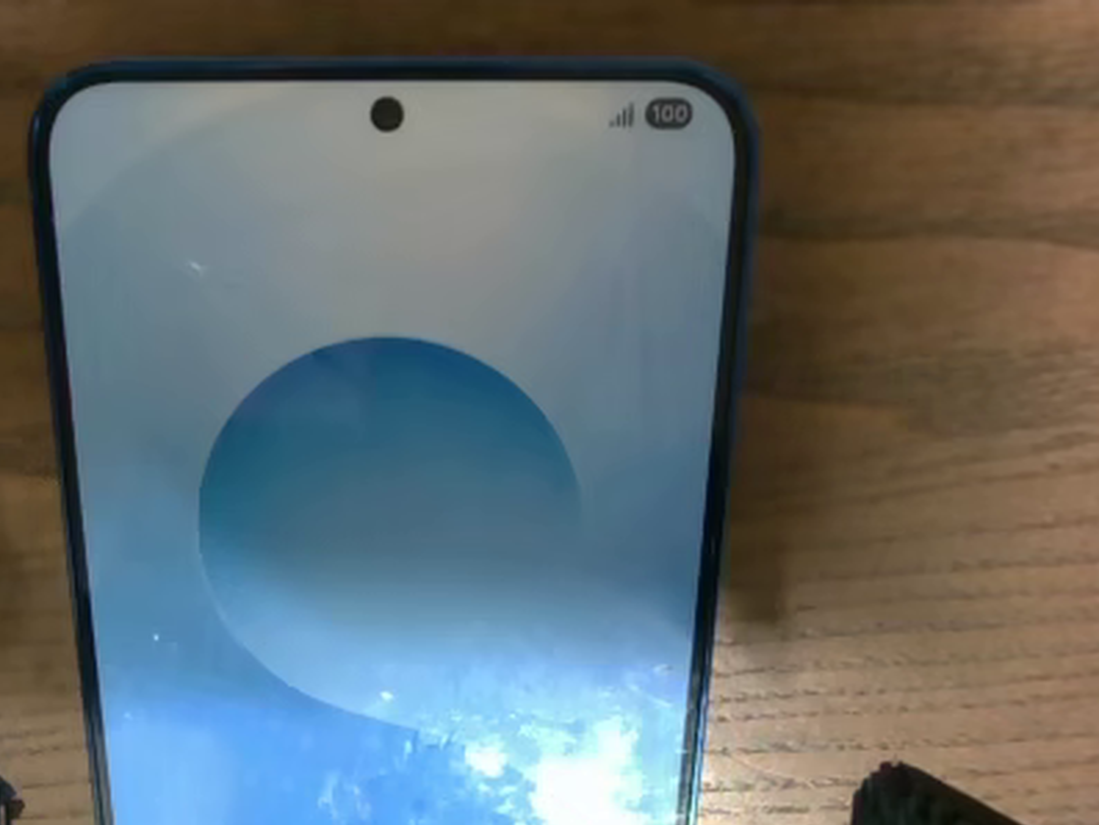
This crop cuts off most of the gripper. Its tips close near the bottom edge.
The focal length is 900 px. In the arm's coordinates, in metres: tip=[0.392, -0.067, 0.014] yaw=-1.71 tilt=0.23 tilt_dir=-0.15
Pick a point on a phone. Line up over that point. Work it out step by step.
Phone: at (394, 261)
Where the gripper would land: (418, 751)
Gap right in the picture ≈ -0.003 m
Gap up in the picture ≈ 0.058 m
Picture right, in the arm's axes = (cos(yaw), sin(yaw)) = (cos(-1.71), sin(-1.71)) = (-0.139, -0.990)
Picture up, in the arm's axes = (-sin(yaw), cos(yaw)) = (0.990, -0.139)
Move = gap right × picture right + gap up × picture up = -0.003 × (-0.139, -0.990) + 0.058 × (0.990, -0.139) = (0.058, -0.005) m
New position = tip + move = (0.392, -0.067) + (0.058, -0.005) = (0.450, -0.072) m
Distance to move = √(0.058² + (-0.005)²) = 0.058 m
Lined up before moving (within 0.02 m)? 0.058 ≥ 0.02, so no
